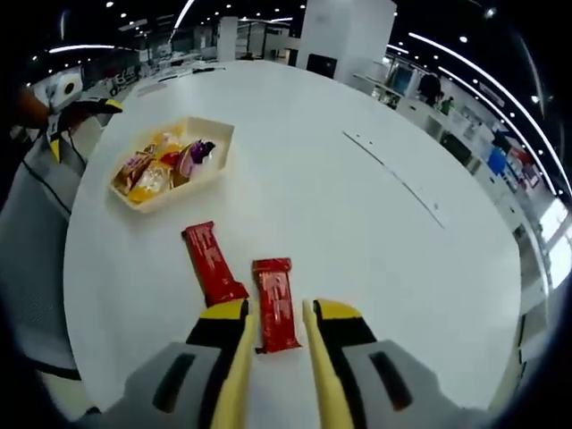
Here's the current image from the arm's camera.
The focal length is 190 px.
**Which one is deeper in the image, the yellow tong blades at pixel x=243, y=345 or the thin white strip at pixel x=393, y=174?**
the thin white strip

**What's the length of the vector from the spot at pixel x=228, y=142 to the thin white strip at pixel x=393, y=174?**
about 303 mm

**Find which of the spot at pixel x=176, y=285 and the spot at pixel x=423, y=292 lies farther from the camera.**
the spot at pixel x=423, y=292

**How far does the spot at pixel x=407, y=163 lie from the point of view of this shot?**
about 357 mm

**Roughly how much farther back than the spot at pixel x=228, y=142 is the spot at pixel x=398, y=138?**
about 180 mm

